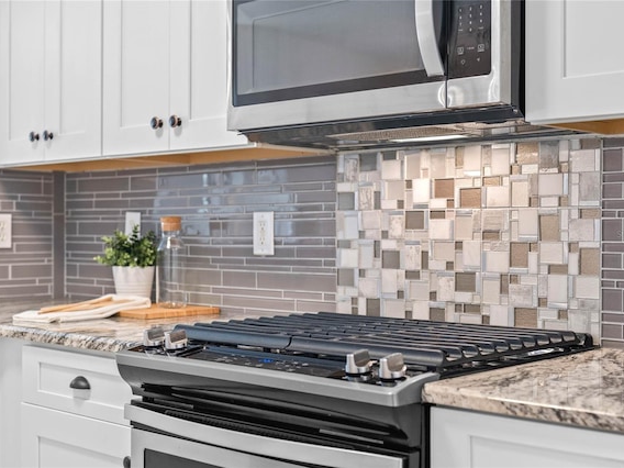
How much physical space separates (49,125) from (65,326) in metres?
0.77

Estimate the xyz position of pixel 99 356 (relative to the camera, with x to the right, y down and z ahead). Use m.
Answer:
(-0.53, 0.30, 2.24)

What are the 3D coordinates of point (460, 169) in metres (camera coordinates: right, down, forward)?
(0.37, -0.16, 2.25)

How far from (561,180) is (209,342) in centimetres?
88

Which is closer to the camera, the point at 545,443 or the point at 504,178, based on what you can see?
the point at 545,443

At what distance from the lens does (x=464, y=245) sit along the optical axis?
2.24m

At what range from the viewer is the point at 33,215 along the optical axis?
3384 mm

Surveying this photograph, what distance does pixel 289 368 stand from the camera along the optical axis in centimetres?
169

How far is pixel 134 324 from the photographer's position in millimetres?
2498

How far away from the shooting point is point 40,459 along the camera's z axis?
246 cm

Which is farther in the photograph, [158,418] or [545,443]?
[158,418]

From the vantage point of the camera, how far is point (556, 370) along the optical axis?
1.69m

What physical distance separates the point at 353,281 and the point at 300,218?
28 centimetres

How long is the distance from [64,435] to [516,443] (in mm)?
1358

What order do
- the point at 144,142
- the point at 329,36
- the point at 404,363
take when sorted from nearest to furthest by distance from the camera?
the point at 404,363 < the point at 329,36 < the point at 144,142

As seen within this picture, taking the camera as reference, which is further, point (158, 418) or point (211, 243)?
point (211, 243)

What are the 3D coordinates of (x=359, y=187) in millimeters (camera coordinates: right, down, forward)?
(130, -127, 2466)

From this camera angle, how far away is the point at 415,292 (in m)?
2.35

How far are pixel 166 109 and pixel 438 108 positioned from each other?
37.4 inches

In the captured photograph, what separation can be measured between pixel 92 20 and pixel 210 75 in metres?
0.58

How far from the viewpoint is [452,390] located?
149 cm

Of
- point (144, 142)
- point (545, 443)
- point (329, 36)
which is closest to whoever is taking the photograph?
point (545, 443)

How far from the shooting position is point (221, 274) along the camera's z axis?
2.89 meters
